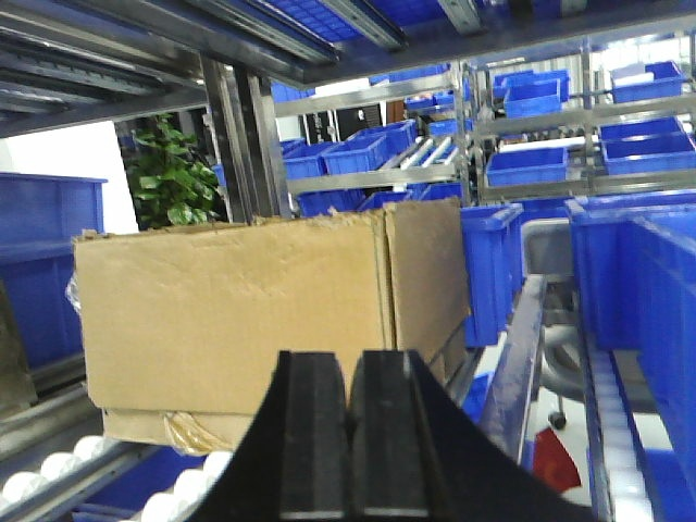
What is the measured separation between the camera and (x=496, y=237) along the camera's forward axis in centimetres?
68.6

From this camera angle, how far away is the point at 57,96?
1.06 m

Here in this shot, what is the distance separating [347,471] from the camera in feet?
0.27

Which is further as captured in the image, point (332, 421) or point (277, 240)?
point (277, 240)

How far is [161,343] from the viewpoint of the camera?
48.5cm

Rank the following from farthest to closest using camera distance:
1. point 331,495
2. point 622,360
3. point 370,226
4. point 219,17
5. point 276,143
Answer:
point 276,143 → point 219,17 → point 622,360 → point 370,226 → point 331,495

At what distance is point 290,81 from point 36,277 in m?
0.56

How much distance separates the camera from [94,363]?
1.718 feet

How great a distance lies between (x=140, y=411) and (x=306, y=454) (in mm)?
484

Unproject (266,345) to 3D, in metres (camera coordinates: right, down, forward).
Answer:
(-0.066, 0.084, 0.443)

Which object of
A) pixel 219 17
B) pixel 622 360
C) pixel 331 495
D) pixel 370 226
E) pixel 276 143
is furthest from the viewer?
pixel 276 143

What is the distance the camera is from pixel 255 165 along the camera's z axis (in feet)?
3.16

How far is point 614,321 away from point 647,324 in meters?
0.11

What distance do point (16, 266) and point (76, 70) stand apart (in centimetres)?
34.7

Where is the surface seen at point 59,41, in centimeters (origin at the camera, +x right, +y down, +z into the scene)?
(-37.8, -26.6, 70.6)

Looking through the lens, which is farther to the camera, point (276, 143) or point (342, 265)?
point (276, 143)

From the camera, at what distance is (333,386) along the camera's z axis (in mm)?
105

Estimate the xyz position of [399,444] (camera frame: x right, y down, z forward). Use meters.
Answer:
(0.009, 0.033, 0.088)

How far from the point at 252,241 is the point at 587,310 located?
18.64 inches

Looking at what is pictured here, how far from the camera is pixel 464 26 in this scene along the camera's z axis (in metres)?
0.88

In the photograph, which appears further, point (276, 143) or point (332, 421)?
point (276, 143)

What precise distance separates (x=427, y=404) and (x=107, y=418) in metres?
0.52

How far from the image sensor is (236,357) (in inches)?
17.96
